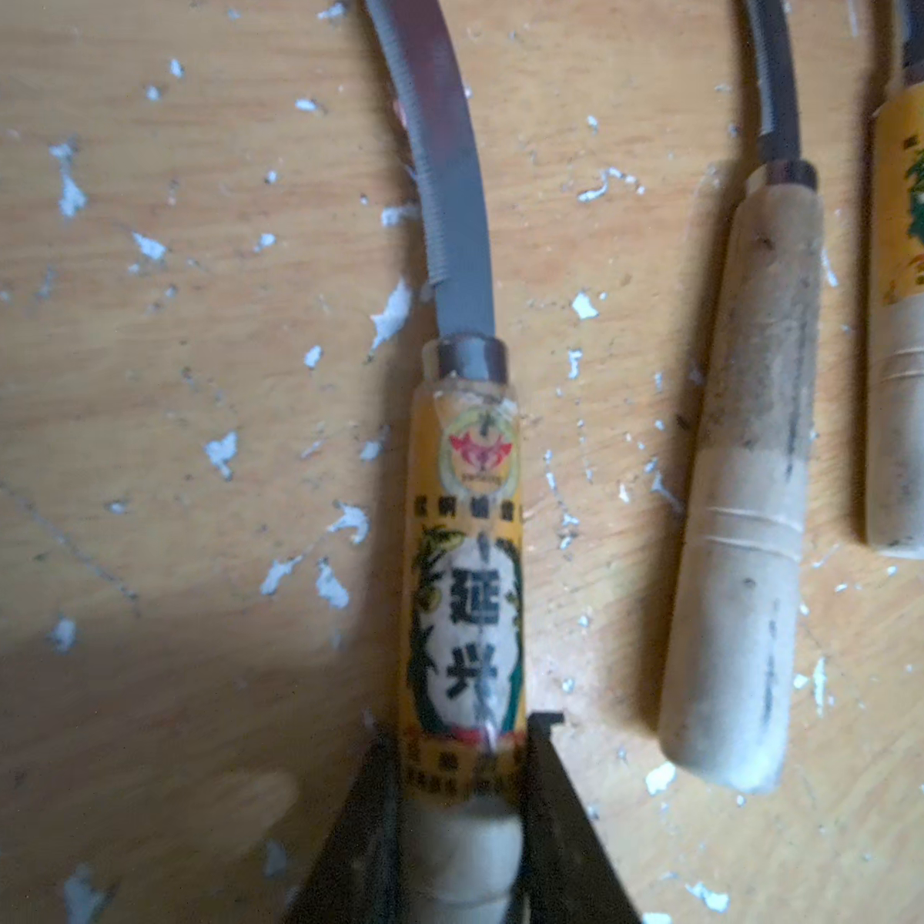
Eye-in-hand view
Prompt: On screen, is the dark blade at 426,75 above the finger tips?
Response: Yes.

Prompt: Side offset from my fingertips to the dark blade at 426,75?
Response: About 5 mm left.

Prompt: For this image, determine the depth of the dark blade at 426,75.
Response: That's 96 mm.

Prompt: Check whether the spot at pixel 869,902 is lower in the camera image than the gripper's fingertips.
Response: Yes.

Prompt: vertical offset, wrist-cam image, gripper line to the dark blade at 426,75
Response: 106 mm up.

